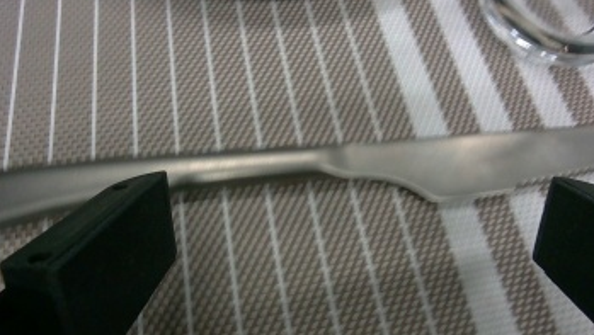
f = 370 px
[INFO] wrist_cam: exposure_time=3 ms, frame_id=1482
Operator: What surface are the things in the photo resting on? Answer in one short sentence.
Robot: They are on a woven, striped grey-brown and white fabric or mat.
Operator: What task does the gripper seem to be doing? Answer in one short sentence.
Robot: It seems to be getting ready to pick up a piece of cutlery.
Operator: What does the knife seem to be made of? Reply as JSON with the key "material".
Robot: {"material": "metal"}
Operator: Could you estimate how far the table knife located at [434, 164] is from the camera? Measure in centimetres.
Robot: 11.1
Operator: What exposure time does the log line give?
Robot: 3 ms
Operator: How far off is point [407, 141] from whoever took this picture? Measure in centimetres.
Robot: 11.5
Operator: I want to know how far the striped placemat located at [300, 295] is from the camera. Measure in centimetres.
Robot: 10.2
